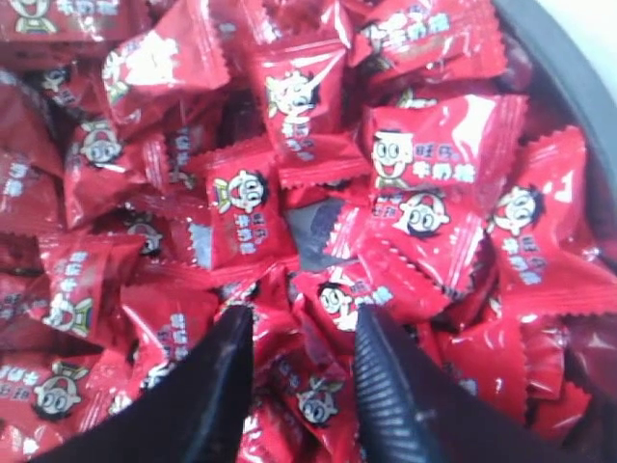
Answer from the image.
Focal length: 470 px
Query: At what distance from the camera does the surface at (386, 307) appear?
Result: 12.5 centimeters
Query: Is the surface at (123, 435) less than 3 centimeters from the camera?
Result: no
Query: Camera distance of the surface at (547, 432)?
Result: 12.0 centimeters
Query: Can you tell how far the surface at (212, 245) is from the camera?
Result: 14.9 centimeters
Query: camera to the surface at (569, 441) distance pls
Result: 11.9 centimeters
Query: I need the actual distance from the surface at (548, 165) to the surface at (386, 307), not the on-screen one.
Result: 5.3 centimeters
